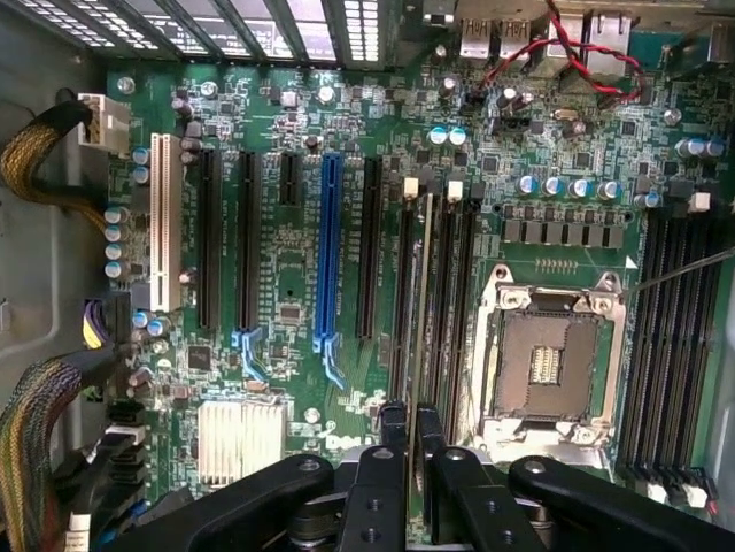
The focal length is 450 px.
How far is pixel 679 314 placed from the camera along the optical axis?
0.227 metres

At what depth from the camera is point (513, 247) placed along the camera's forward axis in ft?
0.747

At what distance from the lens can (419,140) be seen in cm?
22.3

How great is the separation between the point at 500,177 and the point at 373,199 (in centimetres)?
6.4

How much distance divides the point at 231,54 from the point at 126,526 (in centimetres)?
24.5

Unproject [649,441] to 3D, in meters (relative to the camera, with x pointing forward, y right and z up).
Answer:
(0.235, 0.149, -0.084)

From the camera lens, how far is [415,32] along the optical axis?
0.687ft

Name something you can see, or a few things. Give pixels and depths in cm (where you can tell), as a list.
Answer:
- ram [424,301]
- empty processor socket [544,361]: 23.3 cm

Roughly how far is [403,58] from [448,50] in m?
0.022

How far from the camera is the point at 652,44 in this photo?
207mm

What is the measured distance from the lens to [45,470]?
0.547ft

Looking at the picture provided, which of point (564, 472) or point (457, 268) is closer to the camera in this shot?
point (564, 472)

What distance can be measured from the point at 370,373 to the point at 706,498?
0.601ft

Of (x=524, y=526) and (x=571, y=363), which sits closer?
(x=524, y=526)

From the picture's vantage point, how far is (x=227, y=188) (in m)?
0.228

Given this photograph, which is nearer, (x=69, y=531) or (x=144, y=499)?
(x=69, y=531)

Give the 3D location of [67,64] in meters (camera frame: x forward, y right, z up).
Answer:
(0.206, -0.138, 0.099)

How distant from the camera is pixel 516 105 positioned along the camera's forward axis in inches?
8.50
